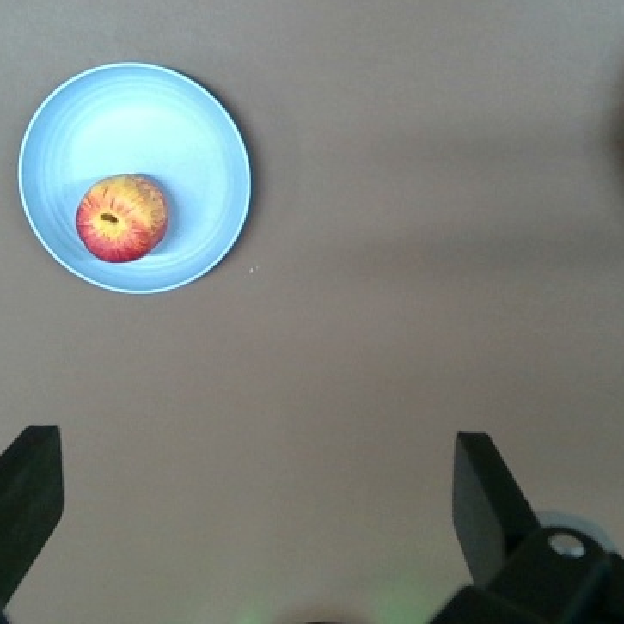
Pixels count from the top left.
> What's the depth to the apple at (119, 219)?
Somewhere near 53.7 cm.
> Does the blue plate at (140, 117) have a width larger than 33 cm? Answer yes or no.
No.
